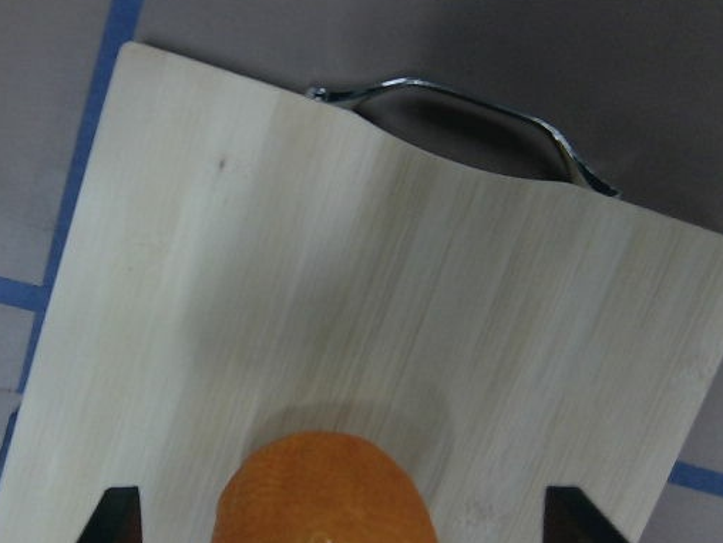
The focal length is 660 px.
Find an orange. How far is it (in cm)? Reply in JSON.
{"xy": [325, 522], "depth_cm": 18.4}
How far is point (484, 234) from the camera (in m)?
0.232
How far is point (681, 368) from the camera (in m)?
0.243
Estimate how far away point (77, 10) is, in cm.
22.4
